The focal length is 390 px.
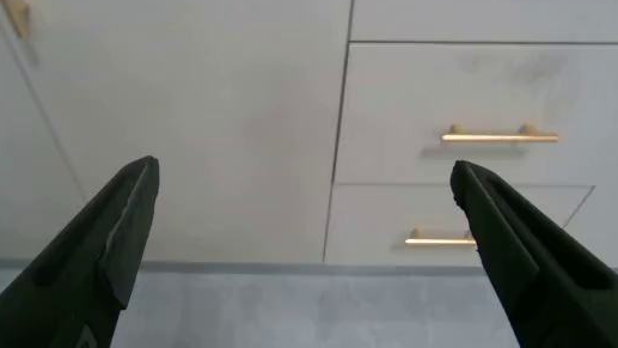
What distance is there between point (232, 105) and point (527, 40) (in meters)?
0.387

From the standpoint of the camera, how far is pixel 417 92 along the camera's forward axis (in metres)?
0.547

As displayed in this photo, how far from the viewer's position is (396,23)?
18.29 inches

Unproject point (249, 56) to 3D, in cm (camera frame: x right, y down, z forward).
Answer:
(-7.6, -14.8, 48.7)

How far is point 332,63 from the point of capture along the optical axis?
1.647 ft

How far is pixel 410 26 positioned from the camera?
18.53 inches

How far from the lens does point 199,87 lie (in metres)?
0.516

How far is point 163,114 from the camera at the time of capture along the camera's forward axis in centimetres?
54.1

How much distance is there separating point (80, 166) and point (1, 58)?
0.655 feet

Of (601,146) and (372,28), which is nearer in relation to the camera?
(372,28)

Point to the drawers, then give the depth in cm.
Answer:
(460, 108), 57.9 cm

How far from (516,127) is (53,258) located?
0.667m

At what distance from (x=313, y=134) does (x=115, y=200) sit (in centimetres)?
50.7

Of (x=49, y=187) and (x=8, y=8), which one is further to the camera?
(x=49, y=187)

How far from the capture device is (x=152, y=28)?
448mm

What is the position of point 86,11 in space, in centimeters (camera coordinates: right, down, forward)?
(-25.3, -18.6, 42.3)

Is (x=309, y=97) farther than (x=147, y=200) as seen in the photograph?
Yes

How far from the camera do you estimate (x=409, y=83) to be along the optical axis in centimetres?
53.4
